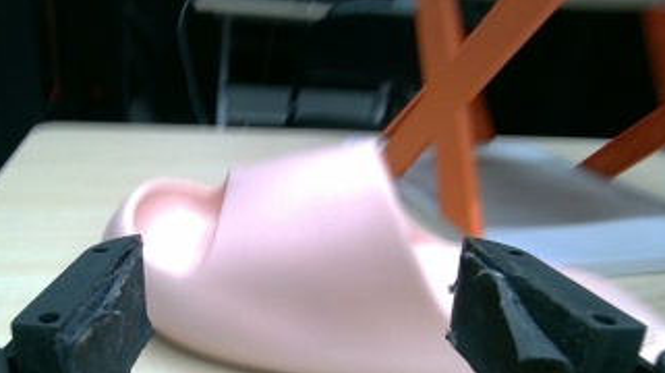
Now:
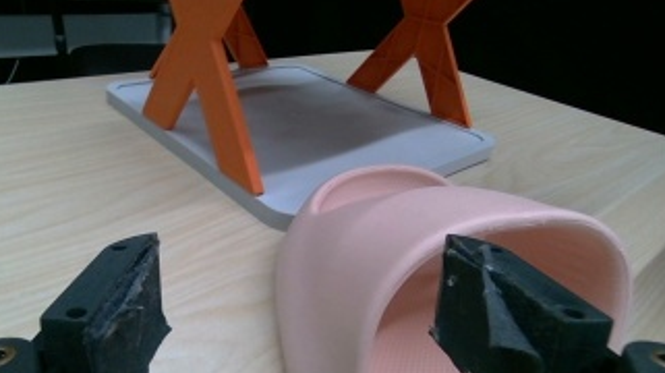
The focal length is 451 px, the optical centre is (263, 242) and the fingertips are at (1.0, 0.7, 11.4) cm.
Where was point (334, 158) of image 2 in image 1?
[557, 227]
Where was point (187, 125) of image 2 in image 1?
[414, 176]
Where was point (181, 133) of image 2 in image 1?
[407, 182]
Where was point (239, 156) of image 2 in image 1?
[464, 204]
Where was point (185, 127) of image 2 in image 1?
[412, 177]
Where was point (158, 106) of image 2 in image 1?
[392, 156]
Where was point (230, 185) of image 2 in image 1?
[451, 228]
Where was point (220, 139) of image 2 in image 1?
[448, 189]
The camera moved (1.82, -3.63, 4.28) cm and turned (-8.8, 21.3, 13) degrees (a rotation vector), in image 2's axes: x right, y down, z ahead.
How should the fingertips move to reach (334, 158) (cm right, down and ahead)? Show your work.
Match in image 1: (557, 227)
Lens distortion: small
Corrected for the turn = (557, 227) rotated by (8.8, -21.3, -13) degrees = (346, 123)
Shift in y = 123 − 158 = -35 px
Pixels from centre = 123 − 242 = -119 px
Depth = (focal length × move down − pixels from centre × move ahead) / shift = (451 × (-3.63) − (-119) × 4.28) / (-35) = (-1637.13 − (-509.32)) / (-35) = -1127.81 / (-35) = 32.2 cm
Right of the camera = (x − centre x) × depth / focal length = (334 − 263) × 32.2 / 451 = 5.1 cm
Down from the camera = (y − centre y) × depth / focal length = (158 − 242) × 32.2 / 451 = -6.0 cm
Offset = (right, down, depth) − fingertips = (5.1, -6.0, 32.2) − (1.0, 0.7, 11.4) = (4.1, -6.7, 20.8) cm
Would closing now pinch that exact spot? no
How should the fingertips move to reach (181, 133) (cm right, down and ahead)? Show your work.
Match in image 1: (407, 182)
Lens distortion: small
Corrected for the turn = (407, 182) rotated by (8.8, -21.3, -13) degrees = (213, 101)
Shift in x = 213 − 181 = 32 px
Pixels from centre = 213 − 263 = -50 px
Depth = (focal length × move right − pixels from centre × move ahead) / shift = (451 × 1.82 − (-50) × 4.28) / 32 = (820.82 − (-214)) / 32 = 1034.82 / 32 = 32.3 cm
Right of the camera = (x − centre x) × depth / focal length = (181 − 263) × 32.3 / 451 = -5.9 cm
Down from the camera = (y − centre y) × depth / focal length = (133 − 242) × 32.3 / 451 = -7.8 cm
Offset = (right, down, depth) − fingertips = (-5.9, -7.8, 32.3) − (1.0, 0.7, 11.4) = (-6.9, -8.5, 20.9) cm
Would closing now pinch that exact spot? no
